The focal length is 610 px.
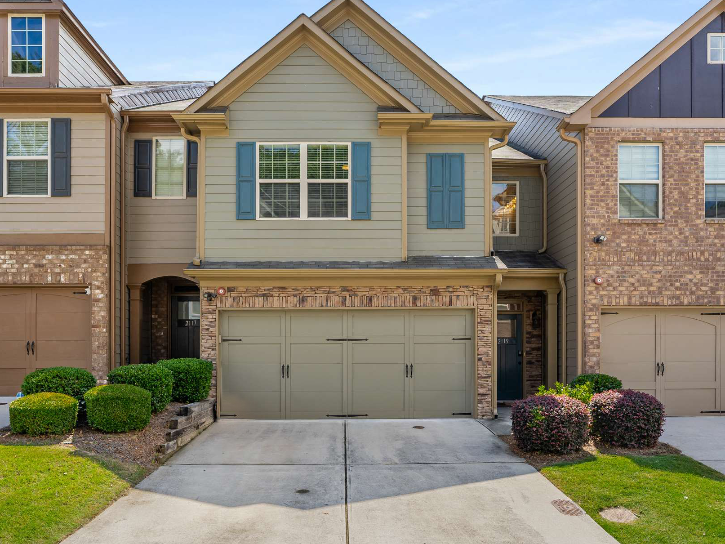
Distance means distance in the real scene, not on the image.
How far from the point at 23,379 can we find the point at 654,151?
533 inches

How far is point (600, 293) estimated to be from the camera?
1228 cm

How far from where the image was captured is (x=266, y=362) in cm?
1183

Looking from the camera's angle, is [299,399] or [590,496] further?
[299,399]

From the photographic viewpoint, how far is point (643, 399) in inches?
374

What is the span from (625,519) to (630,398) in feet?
10.1

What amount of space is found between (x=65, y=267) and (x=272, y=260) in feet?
13.7

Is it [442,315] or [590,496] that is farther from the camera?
[442,315]

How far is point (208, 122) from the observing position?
11.6m

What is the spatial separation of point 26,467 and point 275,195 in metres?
6.38

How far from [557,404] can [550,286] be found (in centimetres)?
451

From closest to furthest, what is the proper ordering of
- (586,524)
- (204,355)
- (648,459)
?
(586,524), (648,459), (204,355)

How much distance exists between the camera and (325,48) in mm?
11801

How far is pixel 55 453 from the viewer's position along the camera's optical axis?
26.0 feet

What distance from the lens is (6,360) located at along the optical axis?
40.4 ft

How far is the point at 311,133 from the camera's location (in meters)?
11.9

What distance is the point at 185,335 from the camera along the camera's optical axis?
1467cm

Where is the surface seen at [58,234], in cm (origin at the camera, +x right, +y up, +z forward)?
(-608, 74, 1211)

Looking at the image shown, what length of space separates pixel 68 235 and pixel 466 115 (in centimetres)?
832

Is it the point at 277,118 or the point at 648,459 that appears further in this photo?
the point at 277,118

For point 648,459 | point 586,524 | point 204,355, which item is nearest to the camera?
point 586,524

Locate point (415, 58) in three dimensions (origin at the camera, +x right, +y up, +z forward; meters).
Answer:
(1.08, 4.30, 12.36)

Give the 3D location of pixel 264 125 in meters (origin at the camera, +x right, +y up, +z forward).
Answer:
(-1.90, 2.86, 11.85)
